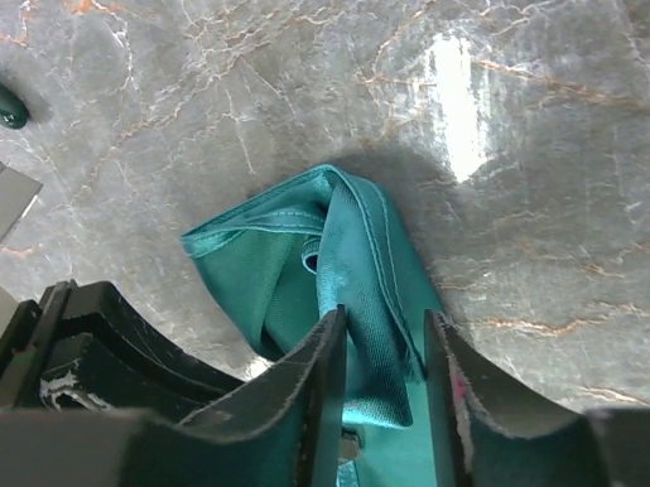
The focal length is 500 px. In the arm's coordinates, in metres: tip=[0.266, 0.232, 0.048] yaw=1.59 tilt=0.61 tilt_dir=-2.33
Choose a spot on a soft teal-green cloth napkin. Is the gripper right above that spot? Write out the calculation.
Soft teal-green cloth napkin: pixel (316, 213)
Going straight down, the gripper lands at: (391, 315)
Error right in the picture ≈ -0.038 m
Error up in the picture ≈ 0.021 m
Picture right, in the arm's axes = (cos(yaw), sin(yaw)) = (cos(1.59), sin(1.59)) = (-0.019, 1.000)
Picture up, in the arm's axes = (-sin(yaw), cos(yaw)) = (-1.000, -0.019)
Move = error right × picture right + error up × picture up = -0.038 × (-0.019, 1.000) + 0.021 × (-1.000, -0.019) = (-0.020, -0.038) m
New position = tip + move = (0.266, 0.232) + (-0.020, -0.038) = (0.246, 0.194) m
Length of the move = √((-0.020)² + (-0.038)²) = 0.043 m
Lined up (within 0.02 m)? 0.043 ≥ 0.02, so no
